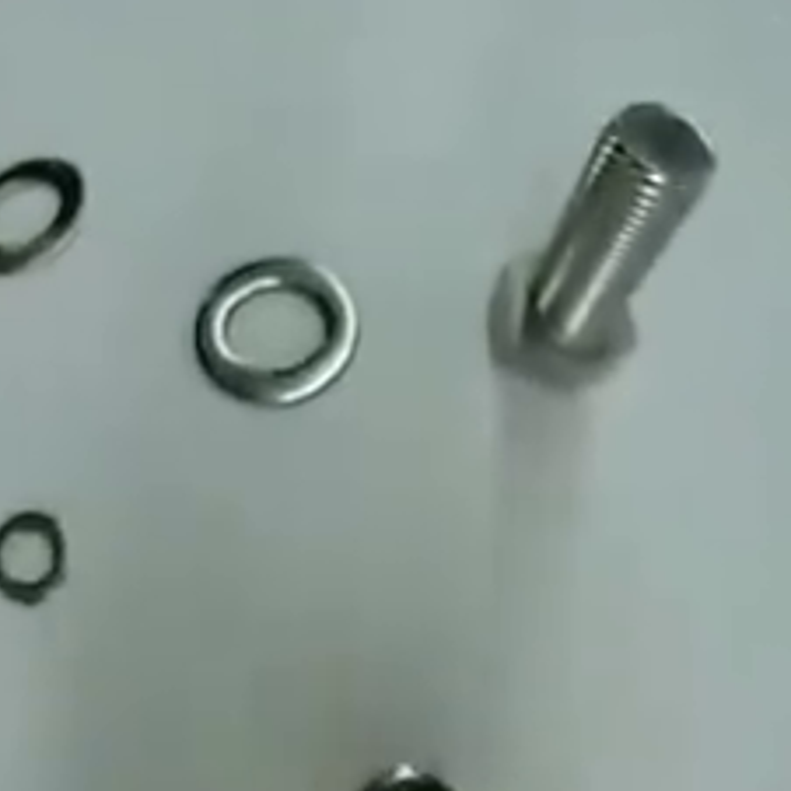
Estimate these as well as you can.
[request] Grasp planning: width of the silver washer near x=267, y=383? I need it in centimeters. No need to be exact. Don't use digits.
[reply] three centimetres
